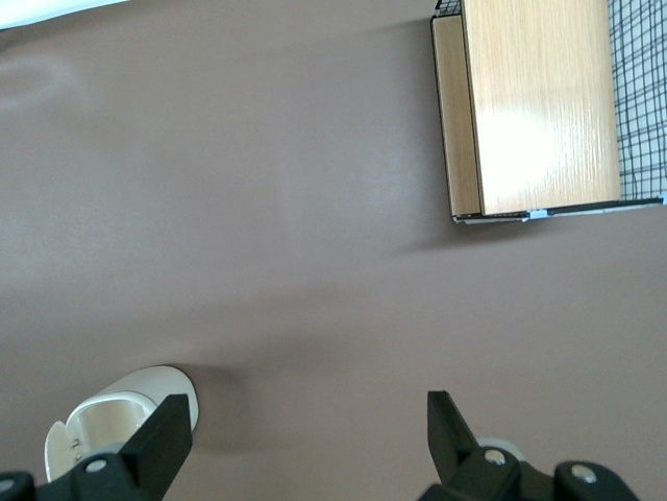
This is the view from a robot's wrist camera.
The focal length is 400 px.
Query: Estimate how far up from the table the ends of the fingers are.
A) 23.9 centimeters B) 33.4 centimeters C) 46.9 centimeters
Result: C
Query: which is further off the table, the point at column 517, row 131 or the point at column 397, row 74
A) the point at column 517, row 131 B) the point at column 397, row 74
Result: A
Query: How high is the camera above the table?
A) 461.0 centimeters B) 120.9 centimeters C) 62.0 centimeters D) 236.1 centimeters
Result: C
